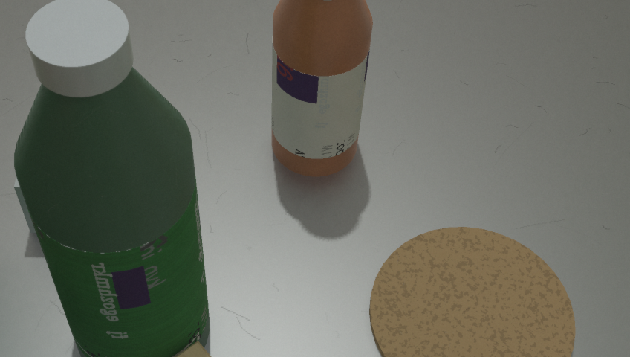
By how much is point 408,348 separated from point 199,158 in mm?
149

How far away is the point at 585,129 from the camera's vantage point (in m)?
0.510

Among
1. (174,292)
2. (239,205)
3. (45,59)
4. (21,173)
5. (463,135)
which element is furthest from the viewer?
(463,135)

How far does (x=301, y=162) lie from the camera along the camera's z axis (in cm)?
47.5

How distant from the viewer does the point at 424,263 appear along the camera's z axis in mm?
449

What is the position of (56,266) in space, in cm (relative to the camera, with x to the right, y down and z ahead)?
(-9.4, 3.2, 34.0)

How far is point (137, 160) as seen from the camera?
0.983ft

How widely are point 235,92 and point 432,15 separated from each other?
0.132m

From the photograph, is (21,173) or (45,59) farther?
(21,173)

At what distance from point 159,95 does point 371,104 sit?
217 millimetres

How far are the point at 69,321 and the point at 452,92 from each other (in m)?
0.249

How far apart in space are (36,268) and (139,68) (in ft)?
0.443

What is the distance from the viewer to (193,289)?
374 millimetres

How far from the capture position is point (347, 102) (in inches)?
17.41

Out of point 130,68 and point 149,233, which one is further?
point 149,233

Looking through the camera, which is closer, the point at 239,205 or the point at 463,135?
the point at 239,205

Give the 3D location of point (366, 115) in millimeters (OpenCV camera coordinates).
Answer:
(28, -34, 509)

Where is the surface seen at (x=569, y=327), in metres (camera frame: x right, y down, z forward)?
(0.118, 0.069, 0.432)

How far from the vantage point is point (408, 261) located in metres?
0.449

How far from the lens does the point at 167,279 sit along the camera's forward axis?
348mm

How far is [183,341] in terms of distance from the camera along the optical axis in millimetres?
393

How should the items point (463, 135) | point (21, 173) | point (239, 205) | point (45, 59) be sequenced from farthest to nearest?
point (463, 135) → point (239, 205) → point (21, 173) → point (45, 59)
